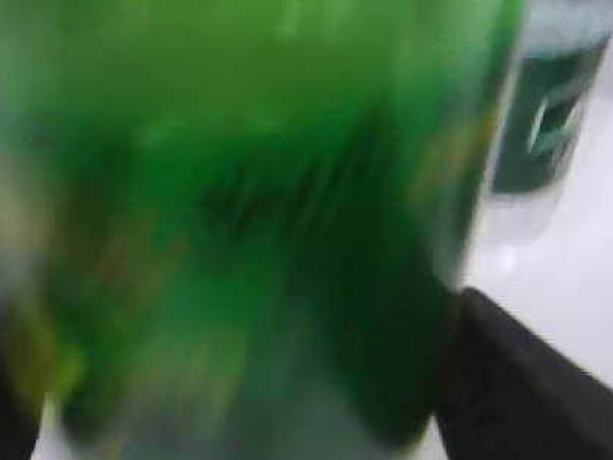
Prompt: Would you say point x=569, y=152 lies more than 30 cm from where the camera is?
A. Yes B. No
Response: B. No

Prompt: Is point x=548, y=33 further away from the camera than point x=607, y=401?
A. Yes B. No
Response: A. Yes

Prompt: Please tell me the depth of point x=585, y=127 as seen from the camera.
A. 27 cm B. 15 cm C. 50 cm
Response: A. 27 cm

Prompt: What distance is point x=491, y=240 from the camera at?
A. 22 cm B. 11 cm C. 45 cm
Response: A. 22 cm

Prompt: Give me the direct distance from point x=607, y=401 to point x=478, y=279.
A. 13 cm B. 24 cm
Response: A. 13 cm

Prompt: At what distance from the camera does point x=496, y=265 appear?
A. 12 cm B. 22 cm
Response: B. 22 cm

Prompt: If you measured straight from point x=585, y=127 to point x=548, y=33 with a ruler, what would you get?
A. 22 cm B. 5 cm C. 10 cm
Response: C. 10 cm

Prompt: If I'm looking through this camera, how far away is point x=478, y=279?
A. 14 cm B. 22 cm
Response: B. 22 cm

